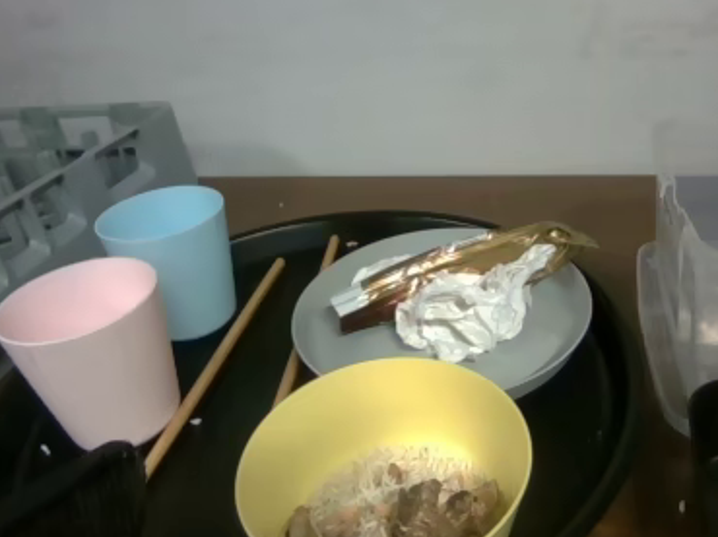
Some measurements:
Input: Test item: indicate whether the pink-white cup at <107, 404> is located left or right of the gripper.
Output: Hmm, left.
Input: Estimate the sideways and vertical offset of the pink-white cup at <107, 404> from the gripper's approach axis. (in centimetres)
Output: To center the pink-white cup at <107, 404> on the tool axis, the gripper moves 16.8 cm left and 13.1 cm down.
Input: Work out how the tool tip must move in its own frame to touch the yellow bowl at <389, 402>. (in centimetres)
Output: Measured from the fingertips in the gripper's frame, the yellow bowl at <389, 402> lies 2.6 cm left, 12.5 cm down and 17.6 cm forward.
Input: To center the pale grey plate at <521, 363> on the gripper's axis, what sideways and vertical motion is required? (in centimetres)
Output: In the end effector's frame, pointing the fingers straight at the pale grey plate at <521, 363> calls for a shift of 4.5 cm right and 14.5 cm down.
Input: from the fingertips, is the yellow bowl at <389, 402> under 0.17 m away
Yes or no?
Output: no
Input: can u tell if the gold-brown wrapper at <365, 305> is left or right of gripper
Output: Left, I think.
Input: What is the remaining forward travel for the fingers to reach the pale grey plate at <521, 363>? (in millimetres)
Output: Around 236 mm forward.
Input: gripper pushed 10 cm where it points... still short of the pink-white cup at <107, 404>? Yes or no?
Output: yes
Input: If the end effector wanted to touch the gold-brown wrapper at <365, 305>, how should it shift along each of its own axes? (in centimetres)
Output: It's 4.9 cm left, 12.6 cm down and 27.2 cm forward.
